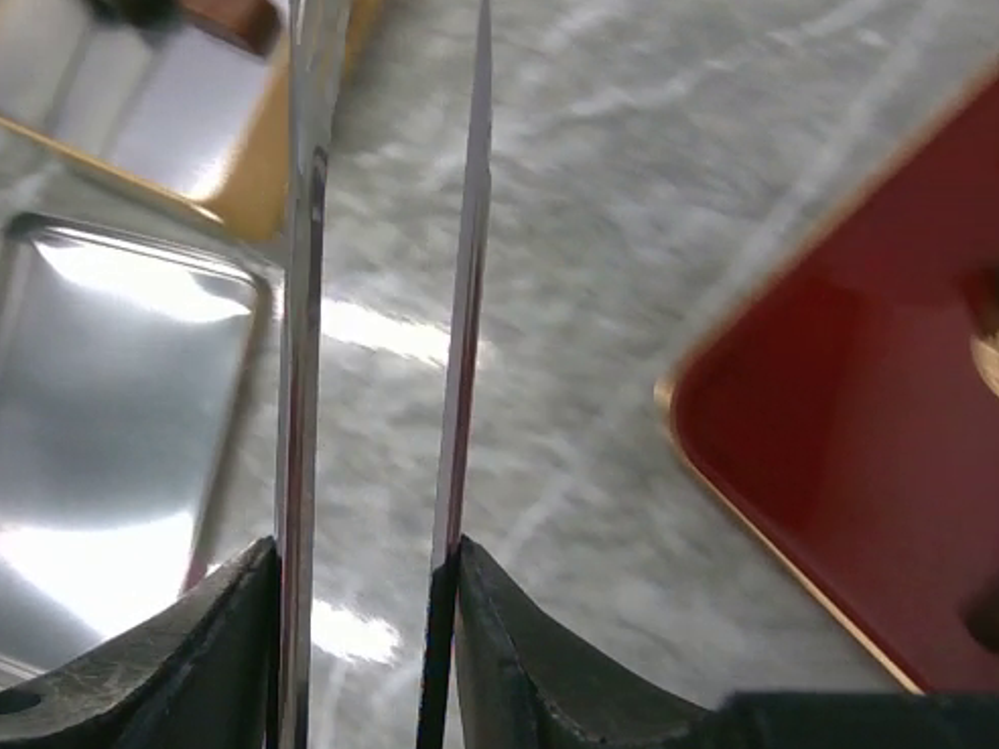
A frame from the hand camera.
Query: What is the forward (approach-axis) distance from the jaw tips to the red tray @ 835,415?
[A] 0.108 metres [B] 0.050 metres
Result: [A]
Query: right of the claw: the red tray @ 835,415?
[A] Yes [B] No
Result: [A]
